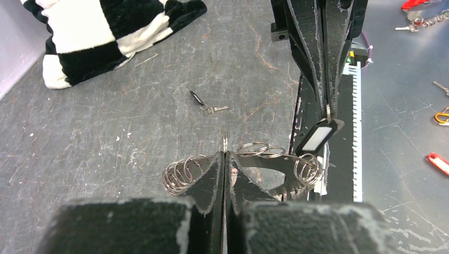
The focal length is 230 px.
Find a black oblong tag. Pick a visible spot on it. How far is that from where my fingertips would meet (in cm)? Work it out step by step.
Where the fingertips would meet: at (225, 156), depth ≈ 14.9 cm
Black oblong tag: at (323, 129), depth ≈ 17.4 cm
Ahead = object depth - fingertip depth = 17.4 - 14.9 = 2.5 cm
Right of the fingertips ≈ 7.4 cm
Down from the fingertips ≈ -1.7 cm
Distance = √(ahead² + right² + down²) = √(2.5² + 7.4² + (-1.7)²) = 8.0 cm
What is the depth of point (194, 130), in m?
0.478
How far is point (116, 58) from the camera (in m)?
0.573
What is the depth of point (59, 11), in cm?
49.7
